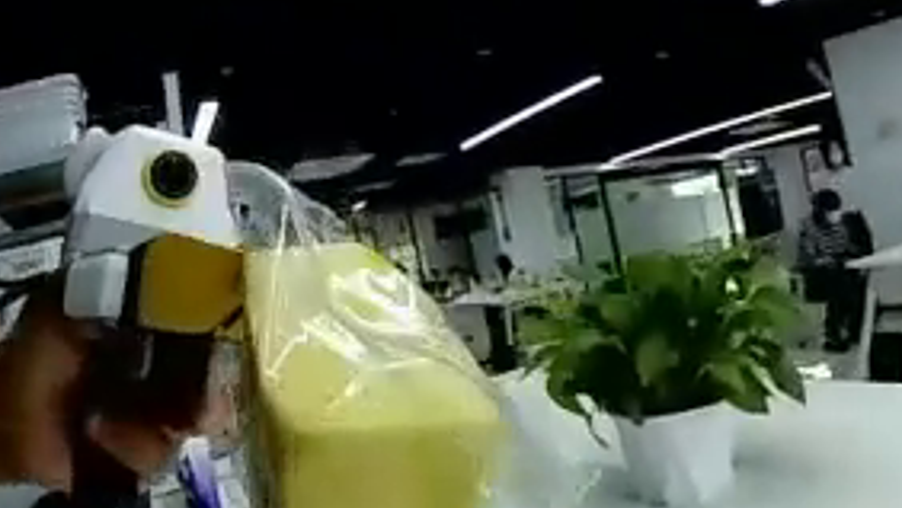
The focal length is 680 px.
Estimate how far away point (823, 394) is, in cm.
110.9
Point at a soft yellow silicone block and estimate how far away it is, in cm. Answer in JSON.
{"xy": [375, 426], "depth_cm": 10.0}
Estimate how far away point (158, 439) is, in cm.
24.3
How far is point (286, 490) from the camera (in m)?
0.102
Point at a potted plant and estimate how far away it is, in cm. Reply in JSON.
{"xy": [666, 343], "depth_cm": 74.7}
